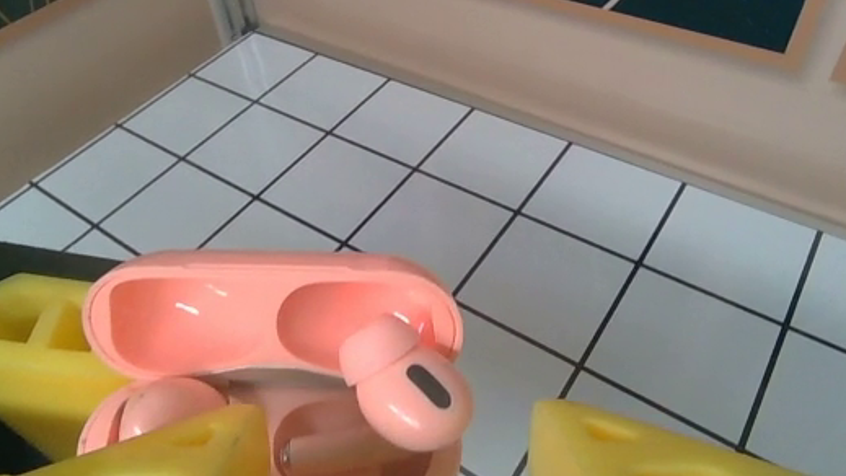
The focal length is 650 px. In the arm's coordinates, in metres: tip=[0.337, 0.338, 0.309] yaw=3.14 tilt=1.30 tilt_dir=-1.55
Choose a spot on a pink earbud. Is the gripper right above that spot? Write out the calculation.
Pink earbud: pixel (403, 392)
Going straight down, the gripper lands at: (398, 436)
Gap right in the image ≈ 0.002 m
Gap up in the image ≈ 0.002 m
Image right, in the arm's axes = (cos(yaw), sin(yaw)) = (cos(3.14), sin(3.14)) = (-1.000, 0.002)
Image up, in the arm's axes = (-sin(yaw), cos(yaw)) = (-0.002, -1.000)
Move = gap right * image right + gap up * image up = 0.002 * (-1.000, 0.002) + 0.002 * (-0.002, -1.000) = (-0.002, -0.002) m
Target = tip + move = (0.337, 0.338) + (-0.002, -0.002) = (0.335, 0.336) m
Length of the move = sqrt((-0.002)^2 + (-0.002)^2) = 0.003 m
Lined up (within 0.02 m)? 0.003 < 0.02, so yes
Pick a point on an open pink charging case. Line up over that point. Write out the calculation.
Open pink charging case: pixel (189, 317)
Going straight down, the gripper lands at: (398, 436)
Gap right in the image ≈ -0.032 m
Gap up in the image ≈ 0.018 m
Image right, in the arm's axes = (cos(yaw), sin(yaw)) = (cos(3.14), sin(3.14)) = (-1.000, 0.002)
Image up, in the arm's axes = (-sin(yaw), cos(yaw)) = (-0.002, -1.000)
Move = gap right * image right + gap up * image up = -0.032 * (-1.000, 0.002) + 0.018 * (-0.002, -1.000) = (0.032, -0.018) m
Target = tip + move = (0.337, 0.338) + (0.032, -0.018) = (0.369, 0.320) m
Length of the move = sqrt(0.032^2 + (-0.018)^2) = 0.037 m
Lined up already (within 0.02 m)? 0.037 >= 0.02, so no
